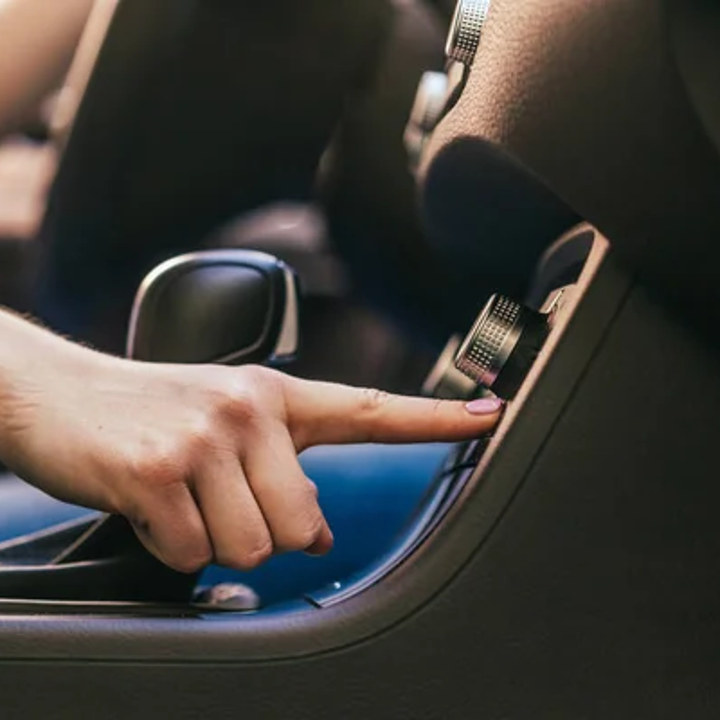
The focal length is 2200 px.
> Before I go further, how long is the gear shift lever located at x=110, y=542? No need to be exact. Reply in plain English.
That's around 16 cm.
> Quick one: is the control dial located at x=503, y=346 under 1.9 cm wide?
No.
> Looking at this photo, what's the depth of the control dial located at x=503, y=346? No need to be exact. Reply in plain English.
Around 76 cm.
